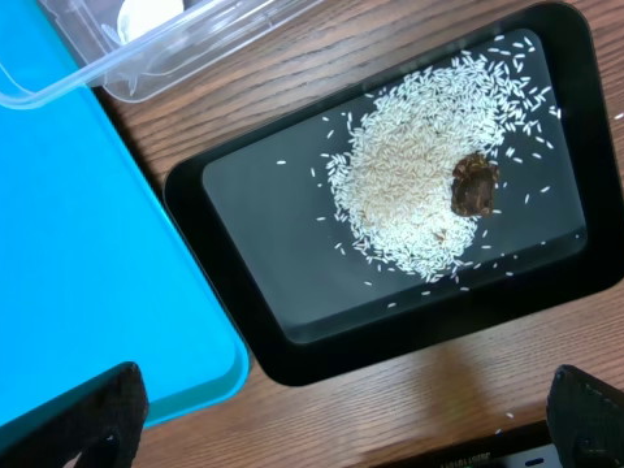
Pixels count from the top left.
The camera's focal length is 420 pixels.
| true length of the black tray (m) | 0.285 |
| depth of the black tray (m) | 0.348 |
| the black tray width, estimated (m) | 0.194 |
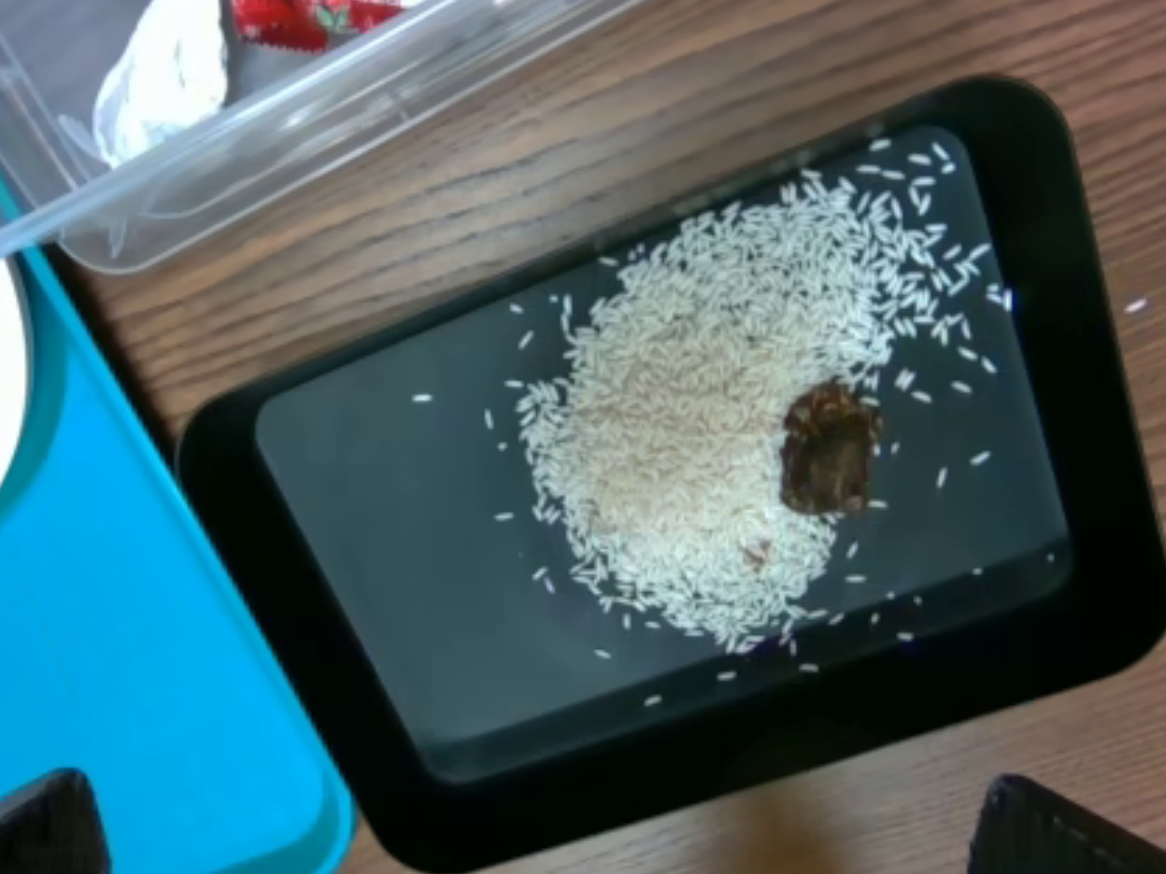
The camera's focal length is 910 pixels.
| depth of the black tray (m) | 0.351 |
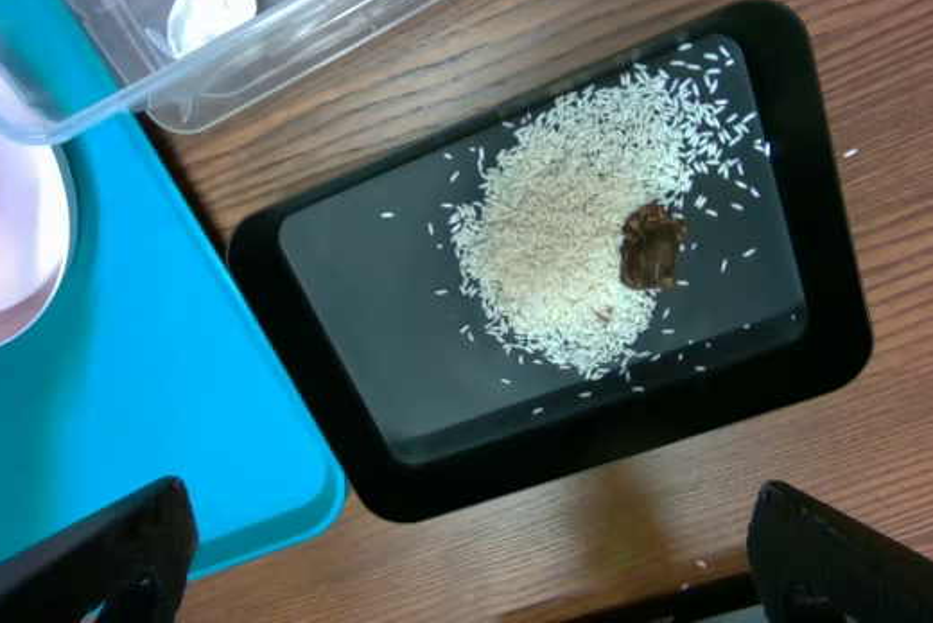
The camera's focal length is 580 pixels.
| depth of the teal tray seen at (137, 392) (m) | 0.347 |
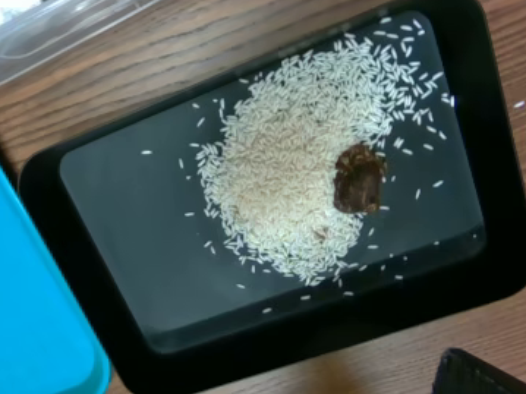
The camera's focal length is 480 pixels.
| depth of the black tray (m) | 0.351 |
